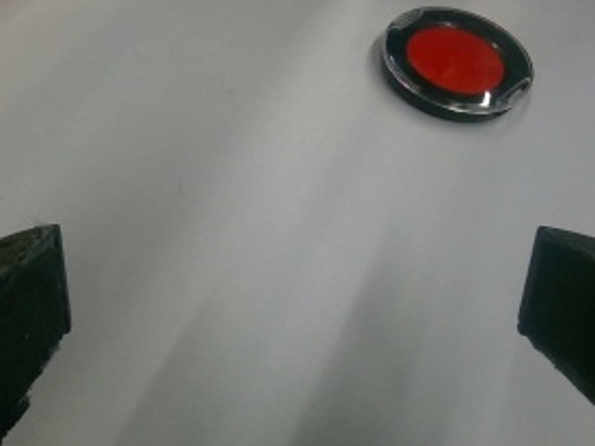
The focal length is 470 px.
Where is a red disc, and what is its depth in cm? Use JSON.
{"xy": [453, 57], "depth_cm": 19.0}
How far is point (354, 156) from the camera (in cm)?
17.1
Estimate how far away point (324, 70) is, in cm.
19.4
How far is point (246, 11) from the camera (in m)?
0.210
